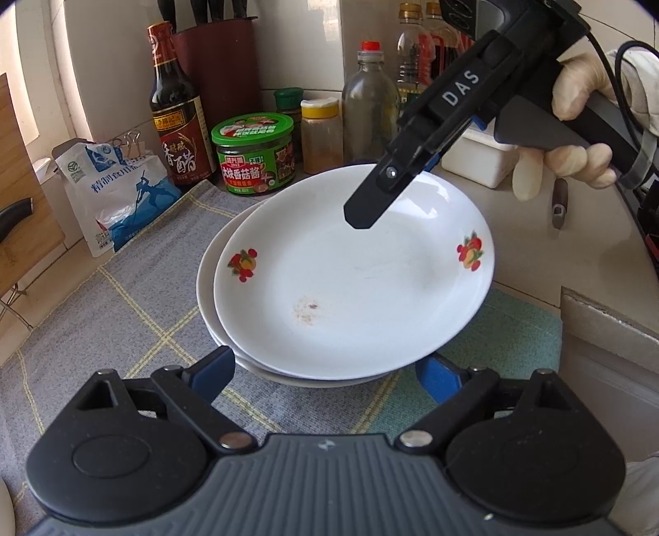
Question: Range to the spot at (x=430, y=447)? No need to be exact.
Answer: roughly 2 in

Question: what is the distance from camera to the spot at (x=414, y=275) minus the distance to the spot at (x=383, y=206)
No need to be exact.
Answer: roughly 1 in

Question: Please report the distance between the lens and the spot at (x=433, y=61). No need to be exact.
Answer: roughly 14 in

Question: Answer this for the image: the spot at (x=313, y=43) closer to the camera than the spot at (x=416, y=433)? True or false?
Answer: false

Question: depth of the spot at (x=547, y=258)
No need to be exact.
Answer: roughly 10 in

